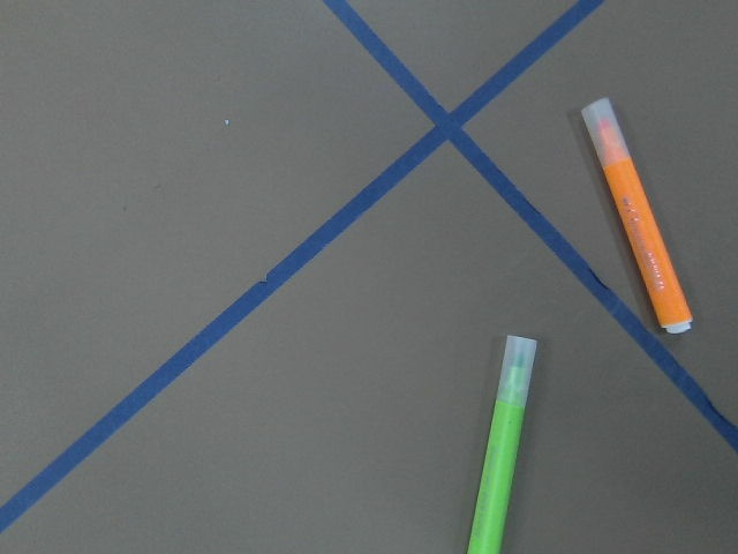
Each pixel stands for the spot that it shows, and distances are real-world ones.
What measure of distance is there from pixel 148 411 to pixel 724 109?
14.38 inches

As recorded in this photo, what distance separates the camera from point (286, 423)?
283mm

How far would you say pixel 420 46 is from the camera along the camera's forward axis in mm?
305

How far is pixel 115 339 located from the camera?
11.13 inches

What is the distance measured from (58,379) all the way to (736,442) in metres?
0.37

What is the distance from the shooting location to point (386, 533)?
0.28m

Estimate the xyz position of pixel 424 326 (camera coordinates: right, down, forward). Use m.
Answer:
(0.030, 0.025, 0.291)

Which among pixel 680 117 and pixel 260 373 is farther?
pixel 680 117

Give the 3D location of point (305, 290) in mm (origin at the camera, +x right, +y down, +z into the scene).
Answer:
(-35, 6, 289)

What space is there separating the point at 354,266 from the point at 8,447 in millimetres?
203

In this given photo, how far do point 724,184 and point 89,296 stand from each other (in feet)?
1.18

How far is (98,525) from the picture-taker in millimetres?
274

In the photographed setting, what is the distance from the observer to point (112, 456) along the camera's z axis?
27.8 cm

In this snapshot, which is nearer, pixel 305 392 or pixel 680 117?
pixel 305 392

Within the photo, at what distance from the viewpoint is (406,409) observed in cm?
28.6

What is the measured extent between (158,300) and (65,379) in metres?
0.06

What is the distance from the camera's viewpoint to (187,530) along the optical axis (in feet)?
0.91

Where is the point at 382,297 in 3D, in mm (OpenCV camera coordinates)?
(7, 10, 291)

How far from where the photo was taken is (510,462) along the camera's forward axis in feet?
0.90

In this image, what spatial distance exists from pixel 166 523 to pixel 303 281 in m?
0.14
